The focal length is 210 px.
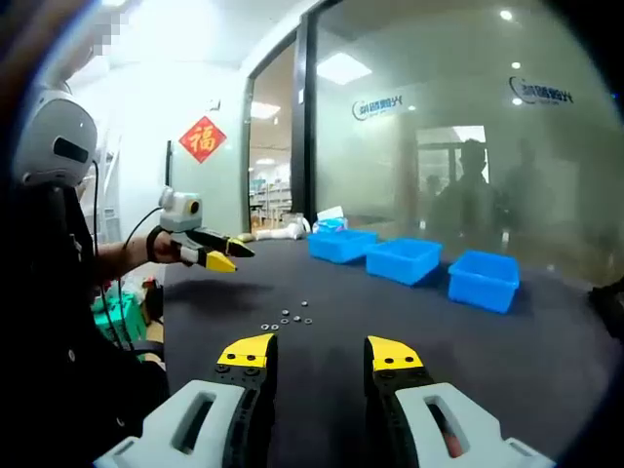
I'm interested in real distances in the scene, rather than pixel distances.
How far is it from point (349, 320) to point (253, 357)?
0.190 m

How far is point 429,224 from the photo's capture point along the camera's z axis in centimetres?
61.0

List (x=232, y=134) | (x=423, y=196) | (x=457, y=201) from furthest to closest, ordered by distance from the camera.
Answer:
(x=232, y=134) > (x=423, y=196) > (x=457, y=201)

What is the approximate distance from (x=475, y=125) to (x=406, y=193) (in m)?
0.346

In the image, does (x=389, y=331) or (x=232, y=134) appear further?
(x=232, y=134)

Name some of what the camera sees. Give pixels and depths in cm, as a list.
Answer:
- table (409, 322): 23.0 cm

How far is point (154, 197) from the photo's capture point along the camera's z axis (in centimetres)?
127.1

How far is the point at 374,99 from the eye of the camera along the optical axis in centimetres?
66.1

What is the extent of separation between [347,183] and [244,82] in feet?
5.674

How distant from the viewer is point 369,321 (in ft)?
0.793

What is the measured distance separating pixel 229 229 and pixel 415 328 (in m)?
1.802

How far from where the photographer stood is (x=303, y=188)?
1.007m

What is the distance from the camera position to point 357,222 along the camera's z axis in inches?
33.56

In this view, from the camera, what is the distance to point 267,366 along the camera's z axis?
0.235 feet

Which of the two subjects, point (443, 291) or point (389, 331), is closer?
point (389, 331)

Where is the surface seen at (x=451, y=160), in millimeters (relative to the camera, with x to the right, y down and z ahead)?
(398, -245, 508)

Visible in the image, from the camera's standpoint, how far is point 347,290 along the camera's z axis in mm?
336

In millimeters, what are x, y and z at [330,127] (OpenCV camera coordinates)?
(37, -538, 878)
